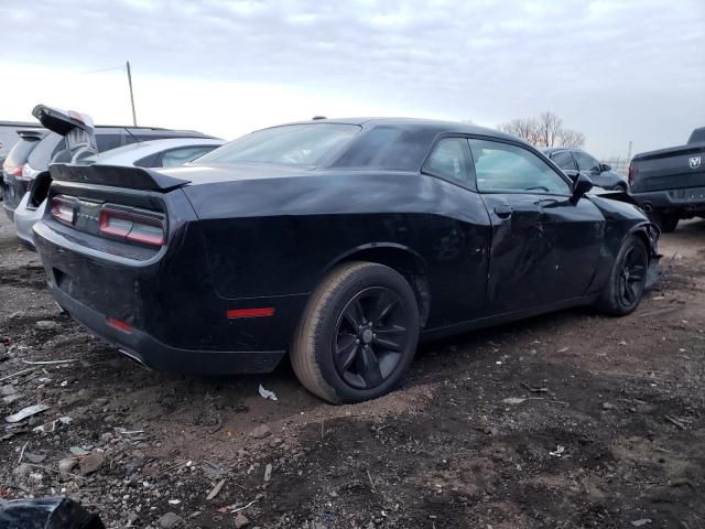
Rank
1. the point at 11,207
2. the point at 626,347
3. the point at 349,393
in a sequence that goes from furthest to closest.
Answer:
the point at 11,207 → the point at 626,347 → the point at 349,393

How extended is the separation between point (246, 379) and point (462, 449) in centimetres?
131

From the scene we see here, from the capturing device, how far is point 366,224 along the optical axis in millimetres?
2980

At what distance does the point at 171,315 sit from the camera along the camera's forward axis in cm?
253

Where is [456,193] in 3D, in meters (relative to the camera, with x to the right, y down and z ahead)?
(0.62, -0.42, 3.47)

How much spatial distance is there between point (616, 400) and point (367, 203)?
1.78 meters

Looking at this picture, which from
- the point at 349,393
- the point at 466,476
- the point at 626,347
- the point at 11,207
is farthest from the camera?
the point at 11,207

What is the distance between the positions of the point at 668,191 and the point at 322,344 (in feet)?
26.4

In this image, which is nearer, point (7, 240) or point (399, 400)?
point (399, 400)

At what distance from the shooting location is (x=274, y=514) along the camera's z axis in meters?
2.19

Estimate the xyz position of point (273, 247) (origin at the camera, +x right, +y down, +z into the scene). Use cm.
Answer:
(-36, -8, 266)

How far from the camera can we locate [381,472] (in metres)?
2.46

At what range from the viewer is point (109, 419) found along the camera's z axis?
292 cm

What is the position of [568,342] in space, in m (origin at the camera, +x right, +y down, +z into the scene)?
(1.59, 0.57, 4.32)

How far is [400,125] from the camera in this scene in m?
3.53

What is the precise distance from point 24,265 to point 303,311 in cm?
509

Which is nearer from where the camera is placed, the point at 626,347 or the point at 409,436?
the point at 409,436

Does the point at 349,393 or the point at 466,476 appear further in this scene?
the point at 349,393

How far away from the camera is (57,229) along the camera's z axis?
326cm

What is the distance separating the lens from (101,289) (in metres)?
2.76

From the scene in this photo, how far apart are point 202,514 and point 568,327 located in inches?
134

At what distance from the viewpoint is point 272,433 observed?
2.77 metres

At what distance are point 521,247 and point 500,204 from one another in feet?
1.12
